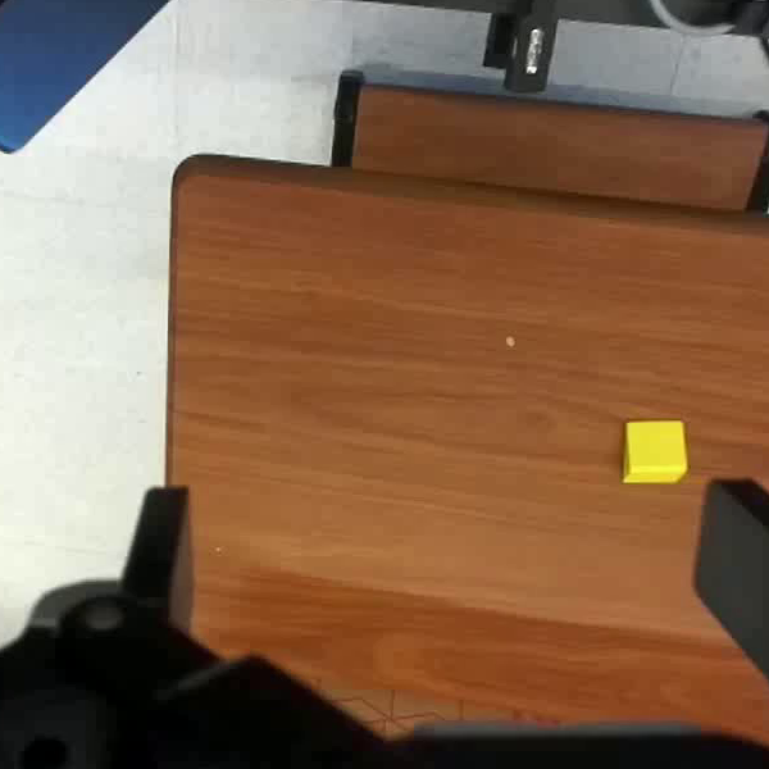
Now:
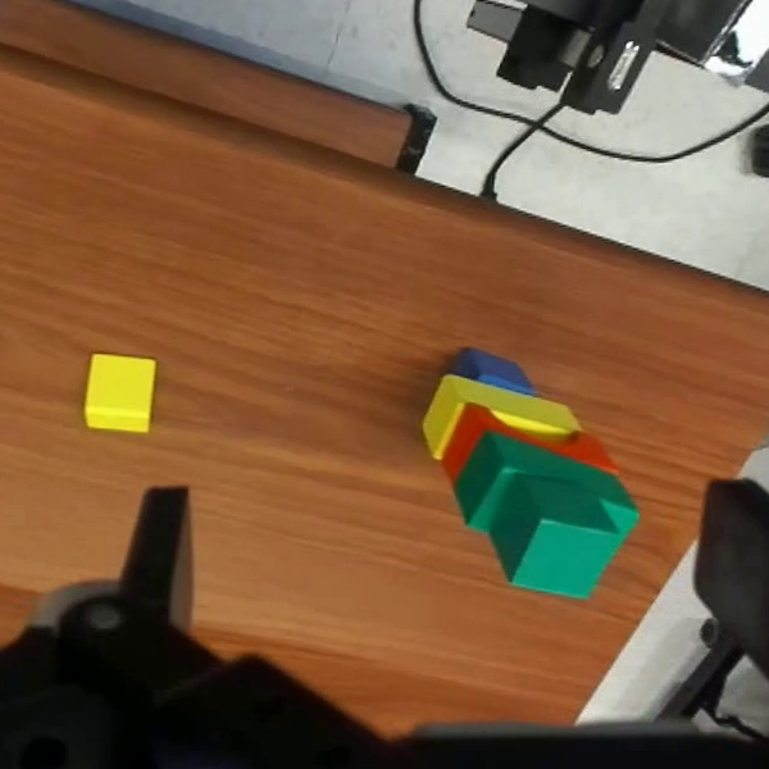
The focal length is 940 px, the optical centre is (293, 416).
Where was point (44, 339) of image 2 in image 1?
[582, 415]
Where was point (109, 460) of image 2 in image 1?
[642, 509]
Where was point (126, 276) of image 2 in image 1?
[654, 355]
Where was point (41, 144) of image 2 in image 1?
[584, 261]
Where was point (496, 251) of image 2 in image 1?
out of view
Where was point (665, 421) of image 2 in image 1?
out of view
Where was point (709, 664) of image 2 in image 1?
out of view
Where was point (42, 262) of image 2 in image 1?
[583, 354]
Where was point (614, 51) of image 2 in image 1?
out of view
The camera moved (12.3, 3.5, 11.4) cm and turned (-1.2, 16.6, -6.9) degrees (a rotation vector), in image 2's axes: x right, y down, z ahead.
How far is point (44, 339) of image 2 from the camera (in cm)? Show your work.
Same point in image 1: (582, 415)
Lens distortion: small
With the camera's turn undone = (582, 415) rotated by (1.2, -16.6, 6.9) degrees = (301, 413)
Parallax in x = 301 - 44 = 257 px
Pixels from centre = 301 - 293 = 8 px
Depth = (focal length * move right - pixels from centre * move ahead) / parallax = (940 * 12.3 - 8 * 11.4) / 257 = (11562 - 91.2) / 257 = 11470.8 / 257 = 44.6 cm
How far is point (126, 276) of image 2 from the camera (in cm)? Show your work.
Same point in image 1: (654, 355)
Lens distortion: small
With the camera's turn undone = (654, 355) rotated by (1.2, -16.6, 6.9) degrees = (372, 365)
Parallax in x = 372 - 126 = 246 px
Pixels from centre = 372 - 293 = 79 px
Depth = (focal length * move right - pixels from centre * move ahead) / parallax = (940 * 12.3 - 79 * 11.4) / 246 = (11562 - 900.6) / 246 = 10661.4 / 246 = 43.3 cm
